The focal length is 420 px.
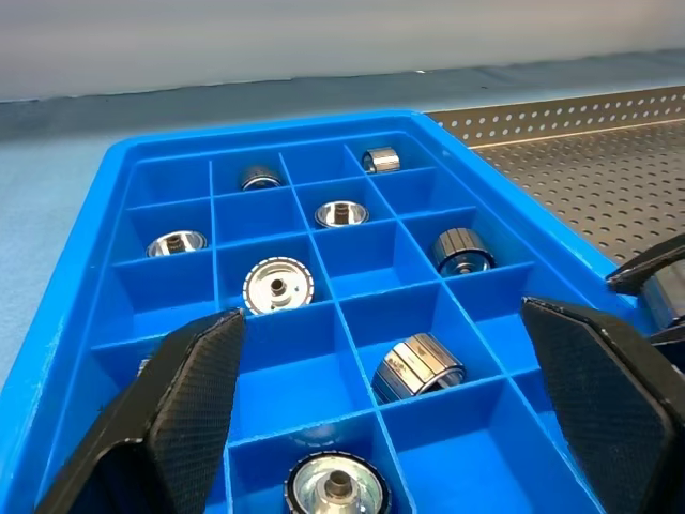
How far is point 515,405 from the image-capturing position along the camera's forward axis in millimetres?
162

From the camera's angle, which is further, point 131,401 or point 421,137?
point 421,137

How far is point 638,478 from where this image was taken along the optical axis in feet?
0.213

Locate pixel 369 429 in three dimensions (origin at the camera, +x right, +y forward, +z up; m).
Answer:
(0.011, 0.159, -0.065)

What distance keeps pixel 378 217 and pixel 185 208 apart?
0.131 meters

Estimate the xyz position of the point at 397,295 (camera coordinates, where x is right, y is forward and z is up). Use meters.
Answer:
(0.028, 0.212, -0.018)

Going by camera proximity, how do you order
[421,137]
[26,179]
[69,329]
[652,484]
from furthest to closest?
[26,179]
[421,137]
[69,329]
[652,484]

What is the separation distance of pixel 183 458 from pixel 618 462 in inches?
2.84

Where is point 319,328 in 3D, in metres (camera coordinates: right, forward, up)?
(-0.011, 0.211, -0.034)

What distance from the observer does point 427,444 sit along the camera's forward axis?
0.584 ft

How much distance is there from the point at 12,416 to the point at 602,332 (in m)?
0.160

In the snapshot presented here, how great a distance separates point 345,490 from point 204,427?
0.086 meters

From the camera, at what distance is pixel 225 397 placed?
0.086m

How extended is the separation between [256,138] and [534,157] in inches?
11.18

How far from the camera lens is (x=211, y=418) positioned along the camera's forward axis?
0.078 metres

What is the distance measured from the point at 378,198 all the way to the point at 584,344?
0.691 feet

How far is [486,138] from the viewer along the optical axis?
0.458m

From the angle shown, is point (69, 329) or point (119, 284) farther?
point (119, 284)

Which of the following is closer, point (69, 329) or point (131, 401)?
point (131, 401)

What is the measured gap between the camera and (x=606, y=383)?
2.85 inches

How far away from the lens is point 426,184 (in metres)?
0.311

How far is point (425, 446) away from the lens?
0.583 ft

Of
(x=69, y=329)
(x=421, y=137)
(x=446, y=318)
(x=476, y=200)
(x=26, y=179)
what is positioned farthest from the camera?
(x=26, y=179)
